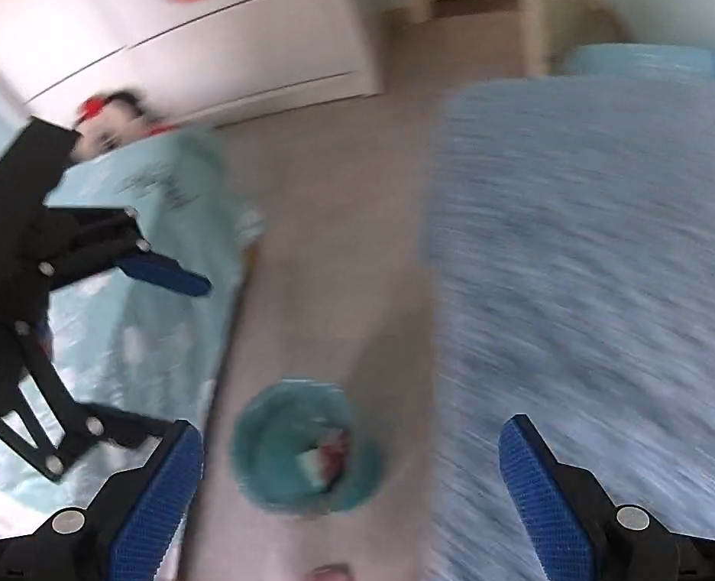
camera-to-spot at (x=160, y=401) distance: 867 mm.
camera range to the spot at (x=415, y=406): 972 mm.
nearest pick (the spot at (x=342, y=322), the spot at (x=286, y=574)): The spot at (x=286, y=574).
